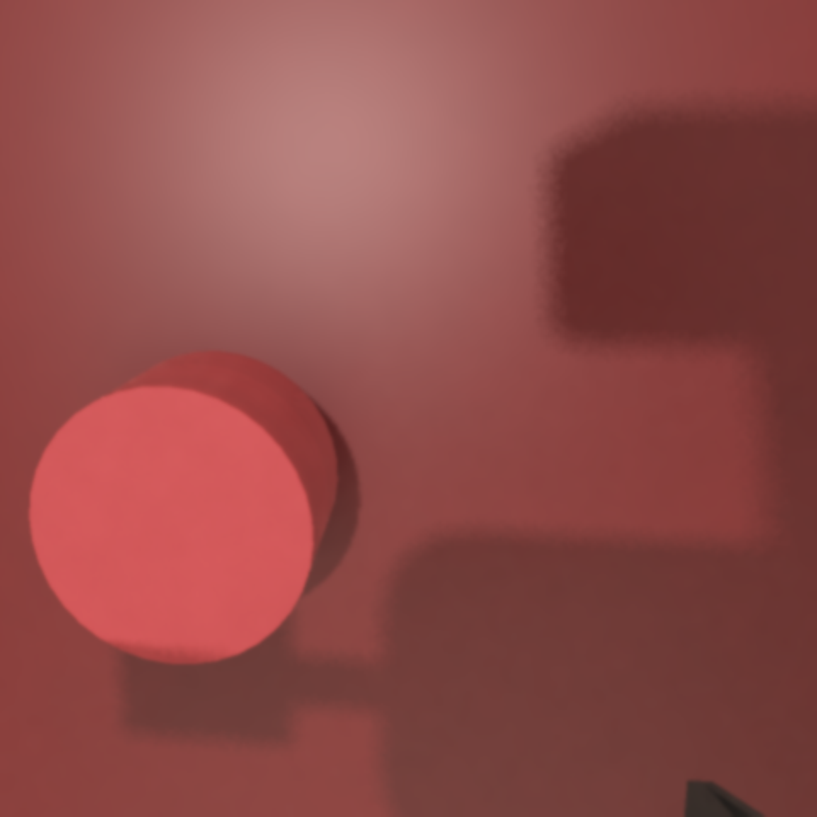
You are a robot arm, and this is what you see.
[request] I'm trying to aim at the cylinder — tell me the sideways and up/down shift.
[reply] 20 mm left, 23 mm up
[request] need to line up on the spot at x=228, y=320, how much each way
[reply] 15 mm left, 53 mm up
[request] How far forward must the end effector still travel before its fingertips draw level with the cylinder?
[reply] 47 mm
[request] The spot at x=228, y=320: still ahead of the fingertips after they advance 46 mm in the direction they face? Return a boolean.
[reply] true
